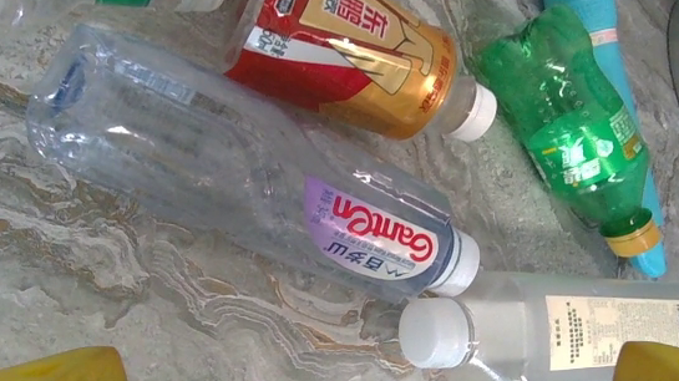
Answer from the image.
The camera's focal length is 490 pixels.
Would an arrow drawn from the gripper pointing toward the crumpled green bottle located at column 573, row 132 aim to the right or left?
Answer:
right
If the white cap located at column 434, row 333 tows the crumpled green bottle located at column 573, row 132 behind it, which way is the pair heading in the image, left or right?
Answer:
left
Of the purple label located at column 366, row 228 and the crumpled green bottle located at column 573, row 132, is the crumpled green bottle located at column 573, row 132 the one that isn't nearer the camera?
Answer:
yes
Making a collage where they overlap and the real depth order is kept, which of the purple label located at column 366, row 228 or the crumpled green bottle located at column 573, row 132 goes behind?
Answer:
the crumpled green bottle
